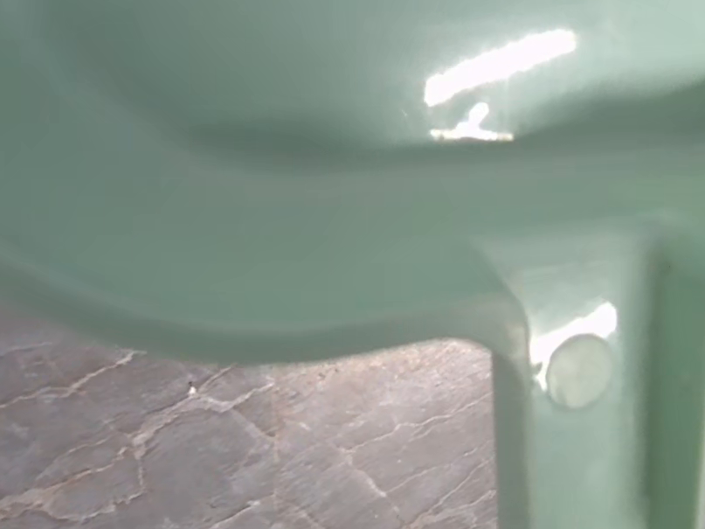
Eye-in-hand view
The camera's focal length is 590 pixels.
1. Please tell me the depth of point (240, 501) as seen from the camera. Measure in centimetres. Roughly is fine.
20 centimetres
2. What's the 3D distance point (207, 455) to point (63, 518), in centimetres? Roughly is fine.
5 centimetres
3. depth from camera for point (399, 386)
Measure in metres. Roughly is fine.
0.19 metres
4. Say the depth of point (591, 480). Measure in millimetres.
75 millimetres
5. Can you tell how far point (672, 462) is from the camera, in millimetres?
70 millimetres
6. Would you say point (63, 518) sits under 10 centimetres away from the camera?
no
